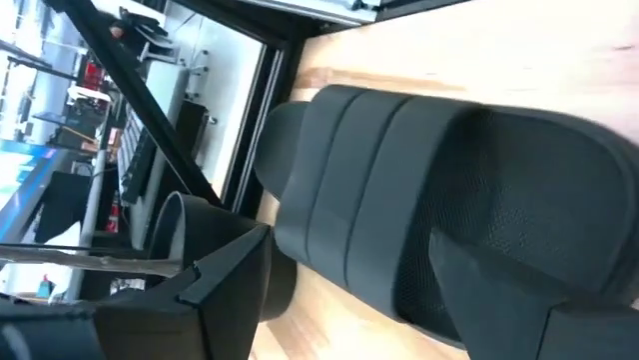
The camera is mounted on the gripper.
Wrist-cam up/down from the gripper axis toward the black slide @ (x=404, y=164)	Up
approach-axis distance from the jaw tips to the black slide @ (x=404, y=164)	1 inch
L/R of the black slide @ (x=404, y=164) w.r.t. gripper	Right
